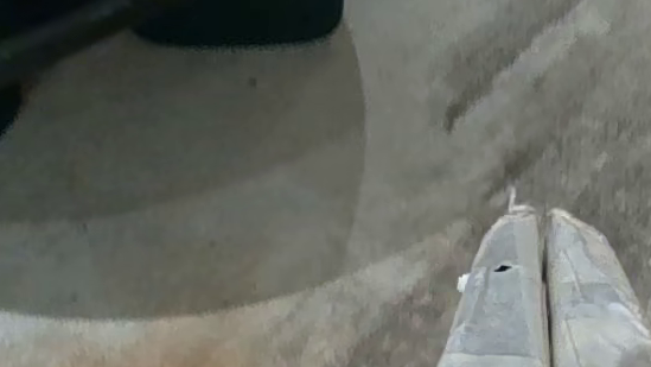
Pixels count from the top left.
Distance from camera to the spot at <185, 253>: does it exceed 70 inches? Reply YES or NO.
NO
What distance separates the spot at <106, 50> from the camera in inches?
Depth: 38.0 inches.
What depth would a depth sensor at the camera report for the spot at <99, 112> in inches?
Looks like 36.2 inches.
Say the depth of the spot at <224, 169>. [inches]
Estimated at 33.7 inches.
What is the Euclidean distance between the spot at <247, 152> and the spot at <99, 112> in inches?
Estimated: 7.0 inches.
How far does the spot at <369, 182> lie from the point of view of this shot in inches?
That's 32.4 inches.
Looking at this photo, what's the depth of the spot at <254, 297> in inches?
30.3 inches, roughly.
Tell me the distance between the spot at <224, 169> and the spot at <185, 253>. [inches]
~4.1 inches
